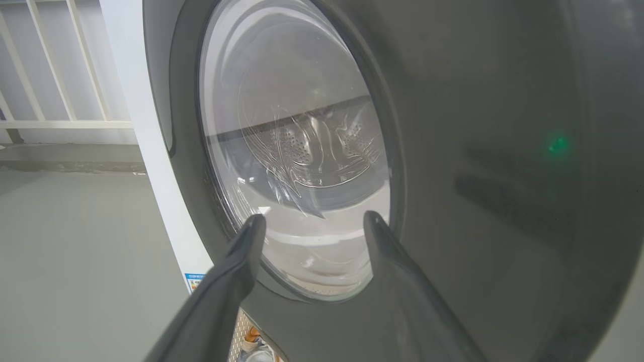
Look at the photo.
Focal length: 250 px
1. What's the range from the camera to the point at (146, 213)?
The point at (146, 213) lies at roughly 91.4 cm from the camera.
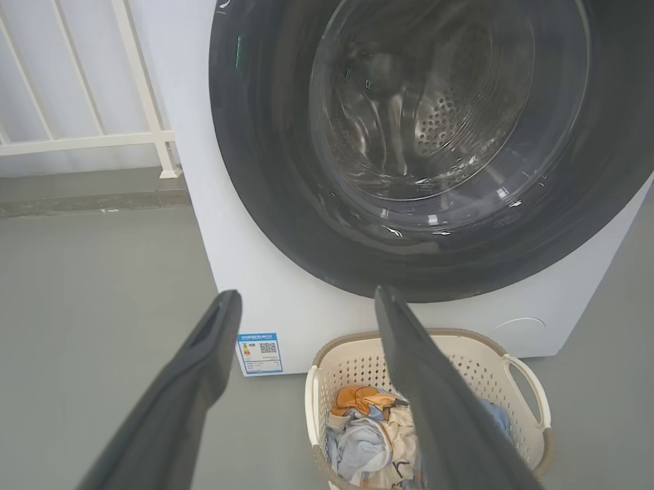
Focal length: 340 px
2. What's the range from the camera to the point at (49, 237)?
The point at (49, 237) lies at roughly 102.5 cm from the camera.
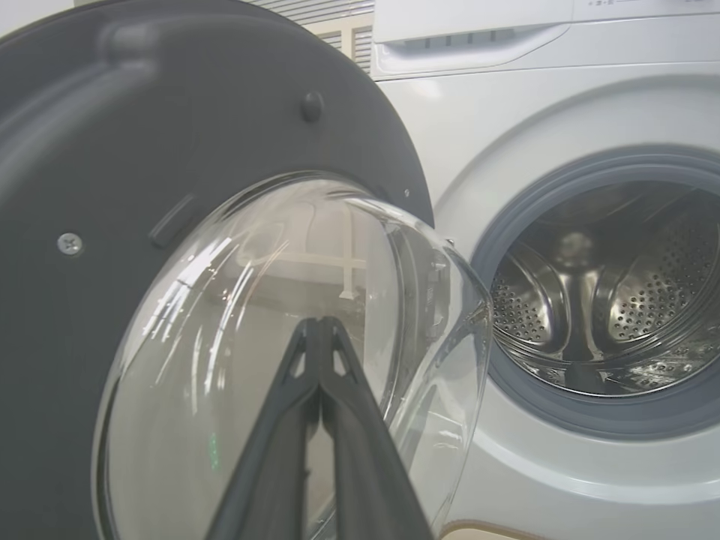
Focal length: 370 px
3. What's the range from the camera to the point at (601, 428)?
The point at (601, 428) lies at roughly 45.9 cm from the camera.
